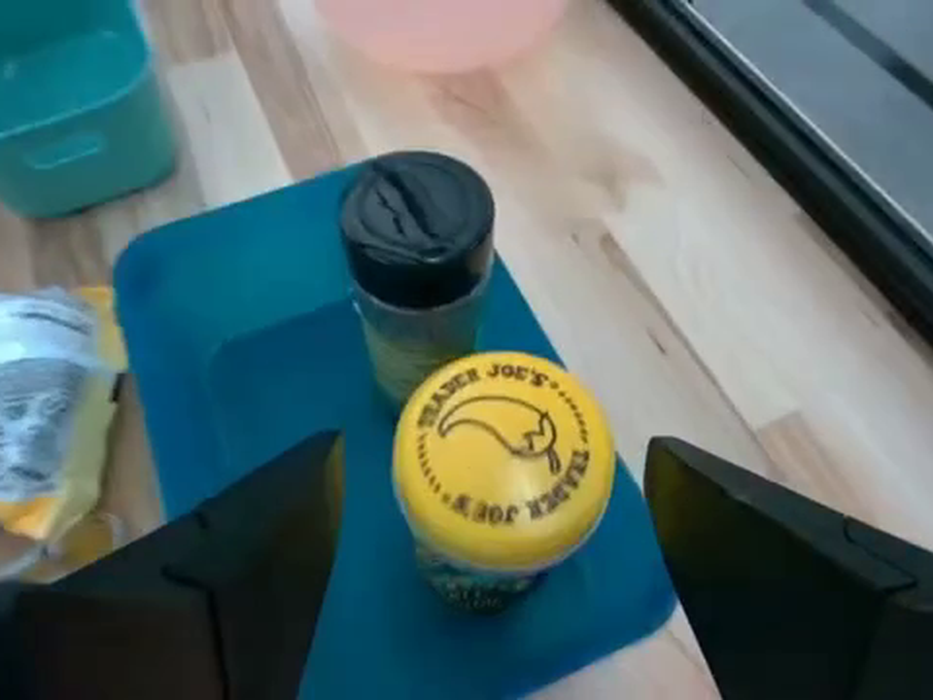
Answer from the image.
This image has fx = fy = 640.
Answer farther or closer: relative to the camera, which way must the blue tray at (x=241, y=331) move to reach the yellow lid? Closer
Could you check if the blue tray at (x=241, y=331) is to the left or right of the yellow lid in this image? Left
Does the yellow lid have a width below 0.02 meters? No
